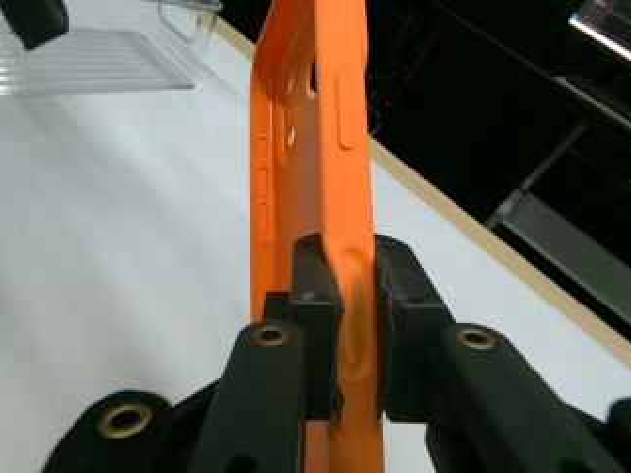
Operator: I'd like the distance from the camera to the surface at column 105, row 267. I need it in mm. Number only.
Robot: 209
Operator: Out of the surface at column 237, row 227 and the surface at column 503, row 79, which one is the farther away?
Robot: surface at column 503, row 79
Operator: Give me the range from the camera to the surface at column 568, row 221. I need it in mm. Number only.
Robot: 1455
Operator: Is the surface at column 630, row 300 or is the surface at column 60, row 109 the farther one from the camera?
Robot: surface at column 630, row 300
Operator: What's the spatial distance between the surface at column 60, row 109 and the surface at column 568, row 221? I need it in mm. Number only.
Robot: 1558
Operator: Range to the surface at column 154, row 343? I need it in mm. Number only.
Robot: 191
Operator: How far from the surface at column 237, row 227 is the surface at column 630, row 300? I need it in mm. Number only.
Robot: 1596
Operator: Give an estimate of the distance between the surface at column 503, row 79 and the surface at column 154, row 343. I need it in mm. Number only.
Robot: 1294
